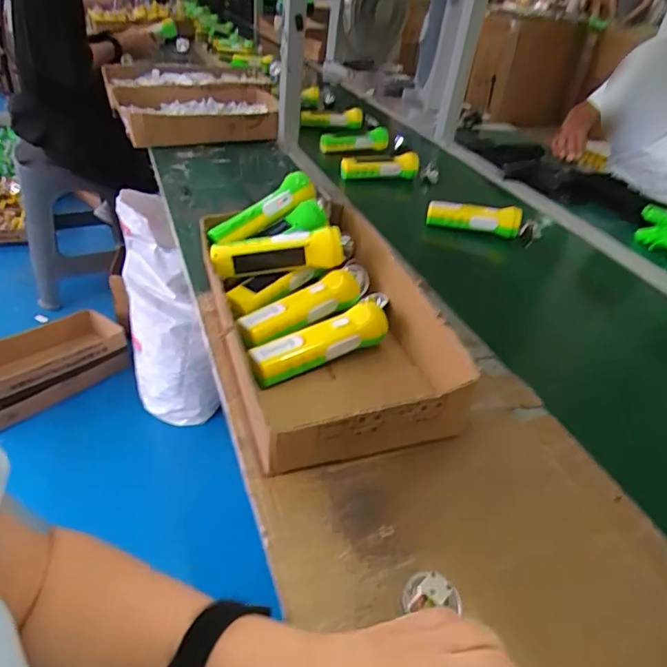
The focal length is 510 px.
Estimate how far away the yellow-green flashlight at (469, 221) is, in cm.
95.4
